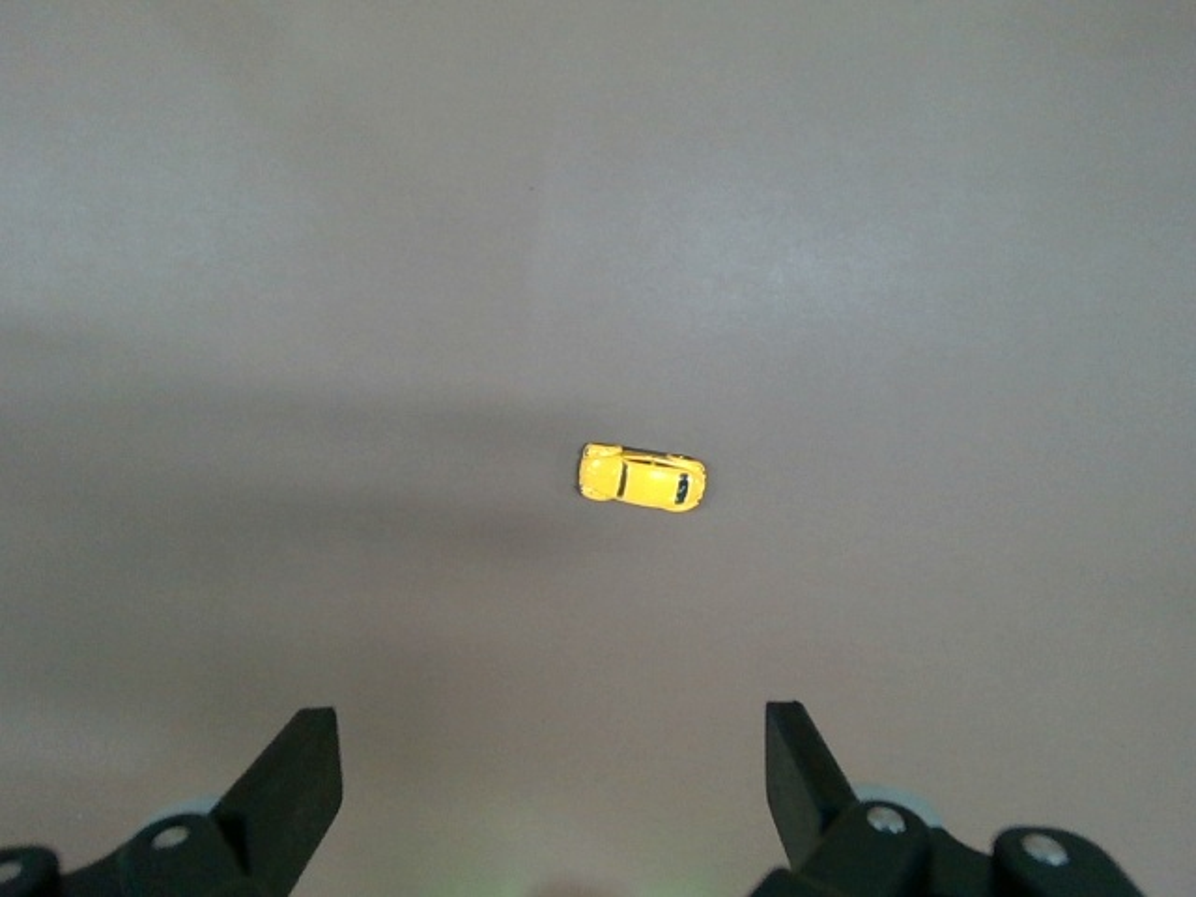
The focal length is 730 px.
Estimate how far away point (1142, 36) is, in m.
0.549
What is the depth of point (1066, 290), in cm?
58.4
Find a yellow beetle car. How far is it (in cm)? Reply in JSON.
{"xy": [641, 477], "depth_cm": 58.4}
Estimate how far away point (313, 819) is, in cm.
13.8
